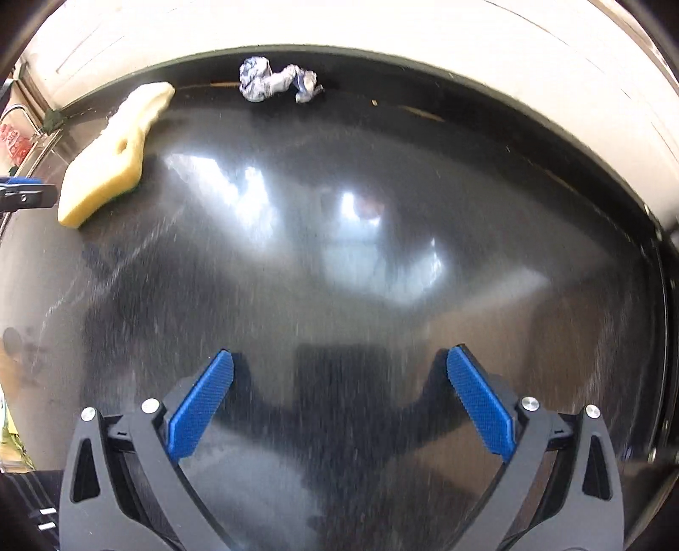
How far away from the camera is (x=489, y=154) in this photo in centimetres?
18.2

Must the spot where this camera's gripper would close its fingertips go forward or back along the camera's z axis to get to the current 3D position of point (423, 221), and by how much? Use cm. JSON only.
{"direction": "forward", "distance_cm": 2.5}

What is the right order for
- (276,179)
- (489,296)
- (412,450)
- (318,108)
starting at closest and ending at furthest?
(412,450) < (489,296) < (276,179) < (318,108)

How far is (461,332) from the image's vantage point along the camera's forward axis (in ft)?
0.428

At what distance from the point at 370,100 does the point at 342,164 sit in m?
0.096

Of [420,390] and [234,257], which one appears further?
[234,257]

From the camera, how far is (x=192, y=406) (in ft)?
0.238

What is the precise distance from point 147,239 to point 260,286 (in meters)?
0.102

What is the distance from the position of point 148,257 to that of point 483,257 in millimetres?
222

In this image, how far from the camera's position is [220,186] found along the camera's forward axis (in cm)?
16.3

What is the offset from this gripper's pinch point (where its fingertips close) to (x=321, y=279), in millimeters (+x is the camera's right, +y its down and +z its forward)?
(-12, -35, 11)

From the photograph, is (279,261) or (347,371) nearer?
(347,371)

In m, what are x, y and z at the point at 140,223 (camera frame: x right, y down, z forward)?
(-0.155, -0.041, 0.153)

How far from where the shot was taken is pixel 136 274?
0.139 m

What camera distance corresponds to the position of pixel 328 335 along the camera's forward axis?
13.0 cm

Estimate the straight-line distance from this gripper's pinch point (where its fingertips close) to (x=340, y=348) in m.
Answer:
0.002

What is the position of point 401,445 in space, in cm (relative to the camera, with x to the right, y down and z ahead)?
(3.0, 8.5, 11.0)

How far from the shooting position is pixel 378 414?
116mm

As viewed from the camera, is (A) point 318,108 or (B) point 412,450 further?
(A) point 318,108

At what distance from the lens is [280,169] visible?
0.168 m

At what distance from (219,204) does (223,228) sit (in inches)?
0.83

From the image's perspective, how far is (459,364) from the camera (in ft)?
0.344

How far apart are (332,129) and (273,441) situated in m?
0.217

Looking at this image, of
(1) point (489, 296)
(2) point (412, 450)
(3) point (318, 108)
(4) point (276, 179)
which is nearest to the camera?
(2) point (412, 450)

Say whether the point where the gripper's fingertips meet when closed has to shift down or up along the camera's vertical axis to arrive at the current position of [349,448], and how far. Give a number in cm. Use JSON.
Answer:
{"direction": "down", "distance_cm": 4.9}

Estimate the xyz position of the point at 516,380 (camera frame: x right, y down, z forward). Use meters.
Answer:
(0.103, 0.061, 0.120)

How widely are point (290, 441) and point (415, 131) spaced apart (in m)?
0.234
